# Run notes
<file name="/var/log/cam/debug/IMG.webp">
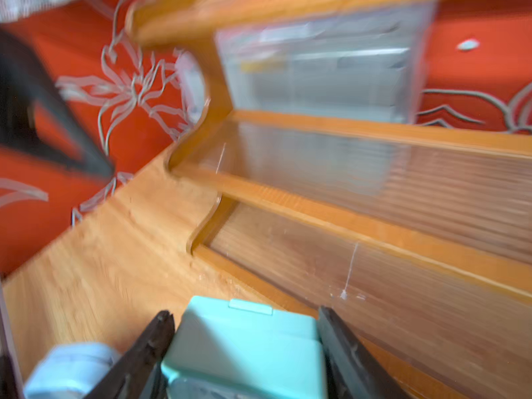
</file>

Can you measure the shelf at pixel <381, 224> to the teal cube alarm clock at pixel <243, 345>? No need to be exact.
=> The Euclidean distance from the shelf at pixel <381, 224> to the teal cube alarm clock at pixel <243, 345> measures 138 millimetres.
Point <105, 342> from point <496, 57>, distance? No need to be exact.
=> The straight-line distance between point <105, 342> and point <496, 57> is 724 millimetres.
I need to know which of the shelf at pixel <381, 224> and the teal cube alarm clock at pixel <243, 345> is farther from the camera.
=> Comparing the shelf at pixel <381, 224> with the teal cube alarm clock at pixel <243, 345>, the object at greater depth is the shelf.
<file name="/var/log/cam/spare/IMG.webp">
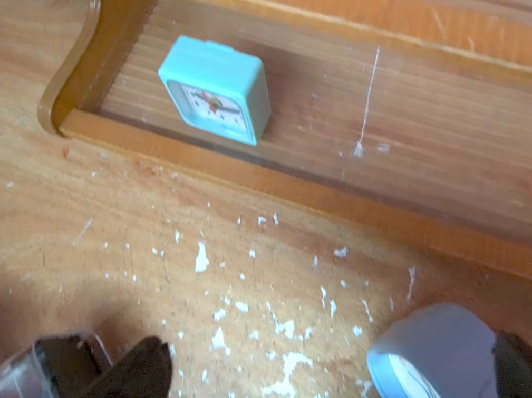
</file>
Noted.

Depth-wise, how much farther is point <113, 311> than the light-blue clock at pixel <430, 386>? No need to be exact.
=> The camera's distance to point <113, 311> is greater than its distance to the light-blue clock at pixel <430, 386> by 124 millimetres.
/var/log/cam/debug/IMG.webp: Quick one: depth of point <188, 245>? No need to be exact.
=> The distance from the camera to point <188, 245> comes out to 352 millimetres.
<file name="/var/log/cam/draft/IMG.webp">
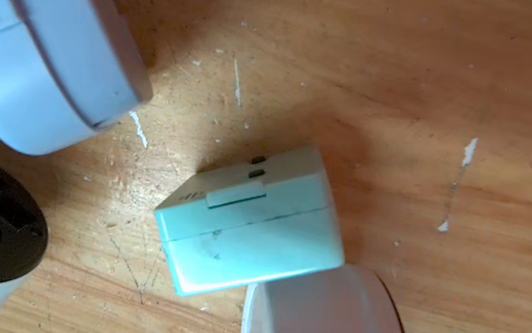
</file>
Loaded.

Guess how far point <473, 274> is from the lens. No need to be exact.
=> In camera coordinates, point <473, 274> has a depth of 210 millimetres.
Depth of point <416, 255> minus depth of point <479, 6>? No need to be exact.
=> The difference in camera distance, point <416, 255> minus point <479, 6>, is 31 millimetres.
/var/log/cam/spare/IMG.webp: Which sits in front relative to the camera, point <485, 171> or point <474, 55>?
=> Checking point <485, 171> against point <474, 55>, the one with less depth is point <474, 55>.
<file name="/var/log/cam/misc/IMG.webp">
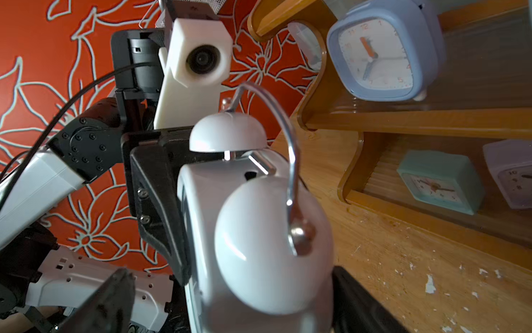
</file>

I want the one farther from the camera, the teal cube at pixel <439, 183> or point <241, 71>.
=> Between the teal cube at pixel <439, 183> and point <241, 71>, the one lying at greater depth is point <241, 71>.
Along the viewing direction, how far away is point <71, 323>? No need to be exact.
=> The range from the camera to point <71, 323> is 64 millimetres.
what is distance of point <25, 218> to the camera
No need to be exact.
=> Along the camera's viewing axis, point <25, 218> is 260 millimetres out.
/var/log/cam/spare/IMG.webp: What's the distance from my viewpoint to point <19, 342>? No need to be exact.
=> Seen from the camera, point <19, 342> lies at a depth of 287 millimetres.
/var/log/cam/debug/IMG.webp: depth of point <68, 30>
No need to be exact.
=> Seen from the camera, point <68, 30> lies at a depth of 426 millimetres.
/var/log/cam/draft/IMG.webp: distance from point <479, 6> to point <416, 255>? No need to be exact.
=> The distance of point <479, 6> from point <416, 255> is about 107 millimetres.
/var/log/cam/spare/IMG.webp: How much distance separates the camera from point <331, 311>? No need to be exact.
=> Along the camera's viewing axis, point <331, 311> is 253 millimetres out.
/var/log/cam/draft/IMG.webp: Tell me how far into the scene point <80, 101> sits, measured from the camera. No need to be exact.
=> The distance from the camera to point <80, 101> is 109 millimetres.
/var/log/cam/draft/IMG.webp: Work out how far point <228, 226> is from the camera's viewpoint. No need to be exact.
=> The distance from the camera to point <228, 226> comes out to 141 millimetres.
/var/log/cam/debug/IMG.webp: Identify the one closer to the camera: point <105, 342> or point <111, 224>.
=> Weighing point <105, 342> against point <111, 224> for camera distance, the nearer is point <105, 342>.
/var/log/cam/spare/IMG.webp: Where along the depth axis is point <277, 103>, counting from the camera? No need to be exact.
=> The picture puts point <277, 103> at a depth of 299 millimetres.
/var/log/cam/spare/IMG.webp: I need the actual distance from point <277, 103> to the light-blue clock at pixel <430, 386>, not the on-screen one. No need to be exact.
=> Going straight from point <277, 103> to the light-blue clock at pixel <430, 386> covers 219 millimetres.
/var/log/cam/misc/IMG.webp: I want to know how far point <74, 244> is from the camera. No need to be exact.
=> From the lens, point <74, 244> is about 603 millimetres away.
